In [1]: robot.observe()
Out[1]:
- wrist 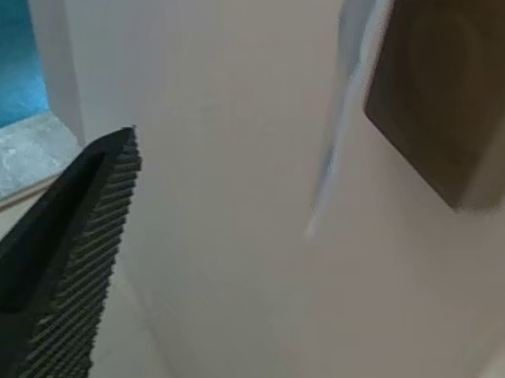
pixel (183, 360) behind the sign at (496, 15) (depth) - 740 mm
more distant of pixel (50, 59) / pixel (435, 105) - Pixel (50, 59)
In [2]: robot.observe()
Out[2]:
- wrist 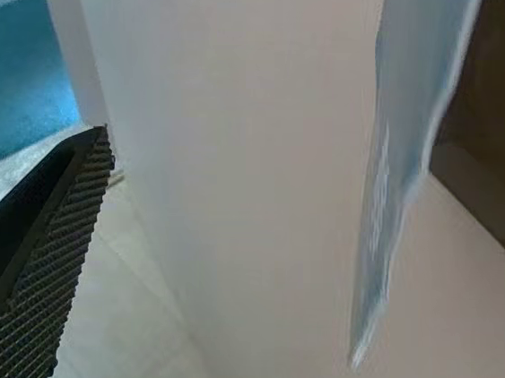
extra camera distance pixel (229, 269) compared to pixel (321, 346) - 190 mm
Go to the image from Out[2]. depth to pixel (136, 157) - 1002 mm
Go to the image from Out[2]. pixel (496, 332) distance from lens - 231 mm
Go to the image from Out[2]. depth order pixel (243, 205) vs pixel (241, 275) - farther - Pixel (241, 275)
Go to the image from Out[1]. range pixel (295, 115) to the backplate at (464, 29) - 168 mm
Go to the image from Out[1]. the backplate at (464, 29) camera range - 199 mm
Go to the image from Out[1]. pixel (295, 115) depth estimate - 360 mm
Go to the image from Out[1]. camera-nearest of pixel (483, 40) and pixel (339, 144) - Pixel (483, 40)
